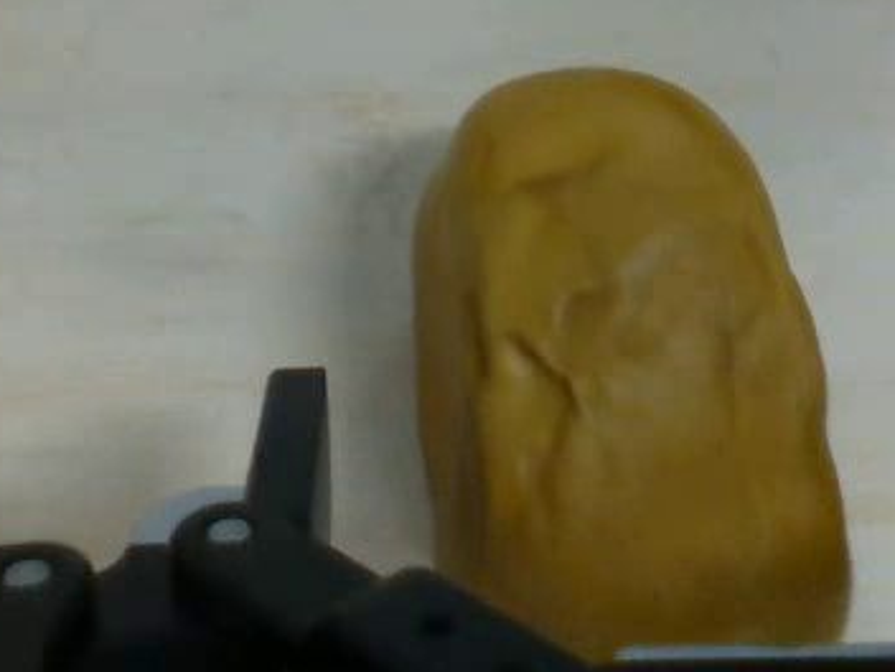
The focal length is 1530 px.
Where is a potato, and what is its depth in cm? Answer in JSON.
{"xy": [621, 380], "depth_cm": 18.0}
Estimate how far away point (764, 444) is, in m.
0.18
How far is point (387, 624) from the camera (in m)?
0.11
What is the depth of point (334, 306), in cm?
23.4
